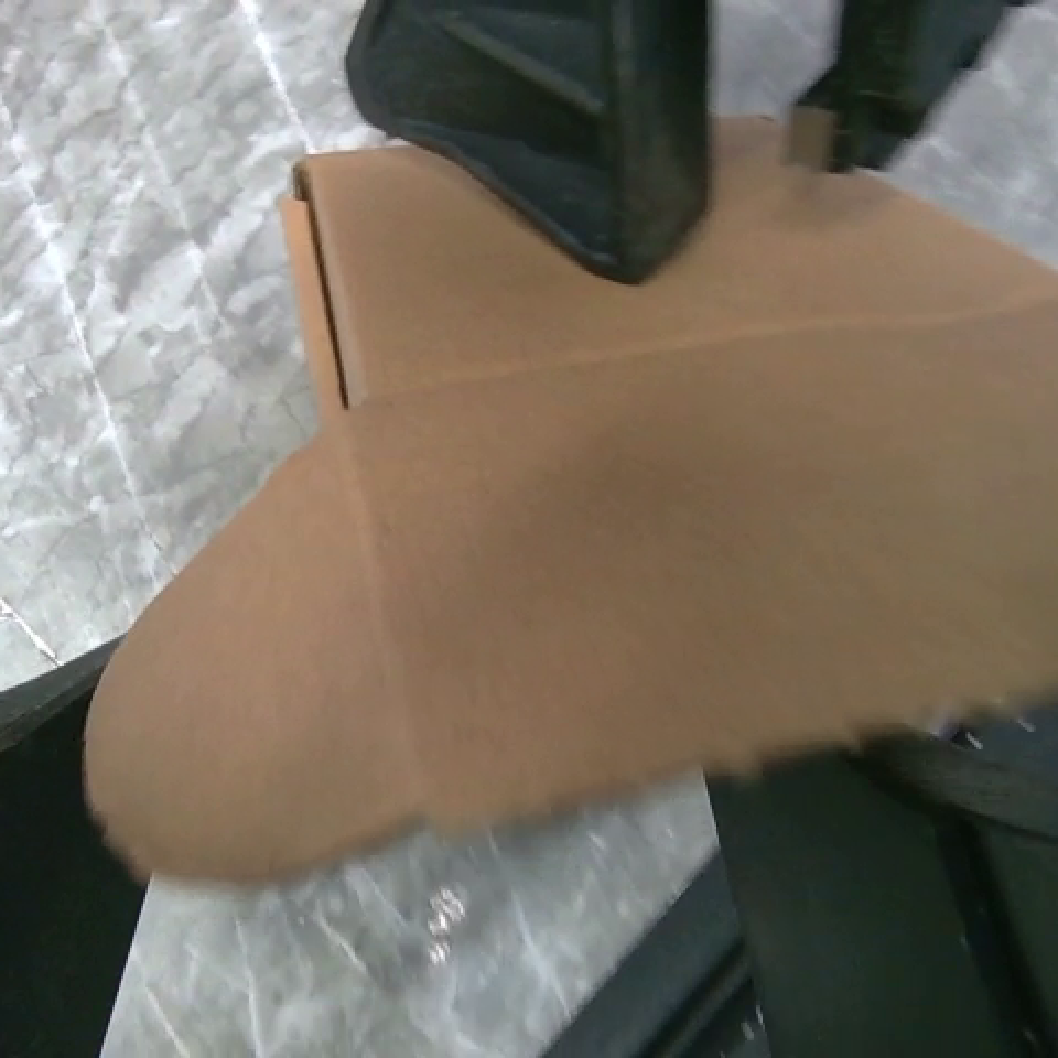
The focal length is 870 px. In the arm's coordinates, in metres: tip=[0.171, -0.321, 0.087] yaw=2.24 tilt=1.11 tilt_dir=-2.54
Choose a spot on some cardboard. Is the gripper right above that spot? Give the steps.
Cardboard: pixel (840, 483)
Where the gripper would land: (443, 637)
Offset right in the picture ~ 0.034 m
Offset up in the picture ~ 0.009 m
Picture right, in the arm's axes = (cos(yaw), sin(yaw)) = (cos(2.24), sin(2.24)) = (-0.620, 0.784)
Picture up, in the arm's axes = (-sin(yaw), cos(yaw)) = (-0.784, -0.620)
Move = offset right * picture right + offset up * picture up = 0.034 * (-0.620, 0.784) + 0.009 * (-0.784, -0.620) = (-0.028, 0.021) m
Goal = tip + move = (0.171, -0.321) + (-0.028, 0.021) = (0.143, -0.300) m
Distance to move = sqrt((-0.028)**2 + 0.021**2) = 0.035 m
Lined up (within 0.02 m)? 0.035 >= 0.02, so no
